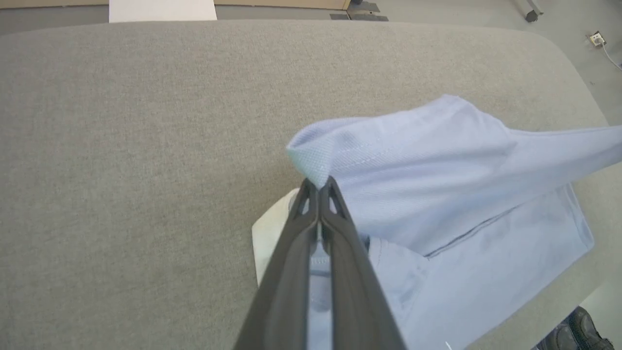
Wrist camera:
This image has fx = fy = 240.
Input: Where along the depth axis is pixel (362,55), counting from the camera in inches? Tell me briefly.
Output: From where the picture was taken, pixel (362,55) is about 12.6 inches away.
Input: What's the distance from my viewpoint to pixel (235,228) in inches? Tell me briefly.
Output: Looking through the camera, pixel (235,228) is about 8.2 inches away.
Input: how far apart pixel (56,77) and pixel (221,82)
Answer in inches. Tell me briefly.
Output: Taking depth into account, pixel (56,77) and pixel (221,82) are 6.0 inches apart.
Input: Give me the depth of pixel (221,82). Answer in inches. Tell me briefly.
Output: The distance from the camera to pixel (221,82) is 9.9 inches.
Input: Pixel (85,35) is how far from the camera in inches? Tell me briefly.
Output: The depth of pixel (85,35) is 9.3 inches.
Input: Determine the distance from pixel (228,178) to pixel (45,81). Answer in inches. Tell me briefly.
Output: The distance from pixel (228,178) to pixel (45,81) is 7.7 inches.
